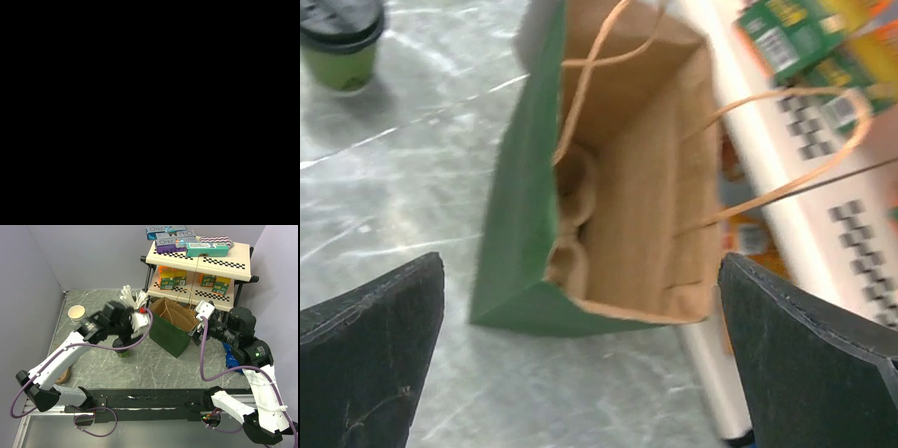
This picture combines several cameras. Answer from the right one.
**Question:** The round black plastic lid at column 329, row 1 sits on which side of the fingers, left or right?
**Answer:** My answer: left.

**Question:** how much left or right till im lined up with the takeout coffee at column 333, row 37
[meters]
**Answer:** Just about 0.225 meters to the left.

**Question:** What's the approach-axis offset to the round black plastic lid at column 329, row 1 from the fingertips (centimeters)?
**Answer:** Something like 31.8 centimeters.

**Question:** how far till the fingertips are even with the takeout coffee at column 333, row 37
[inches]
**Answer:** 11.3 inches or so.

